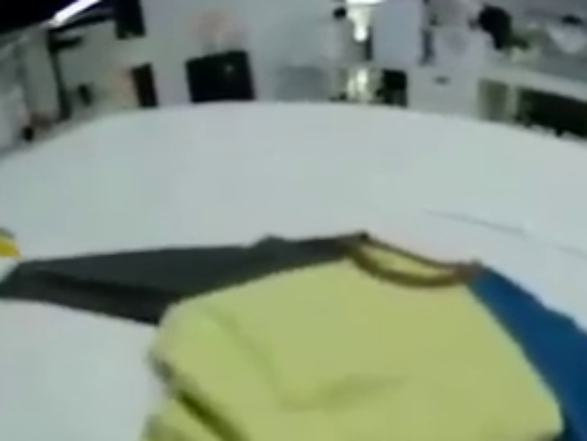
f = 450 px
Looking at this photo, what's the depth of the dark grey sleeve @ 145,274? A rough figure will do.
47 cm.

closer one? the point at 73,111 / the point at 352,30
The point at 352,30.

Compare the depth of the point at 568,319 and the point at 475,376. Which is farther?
The point at 568,319.

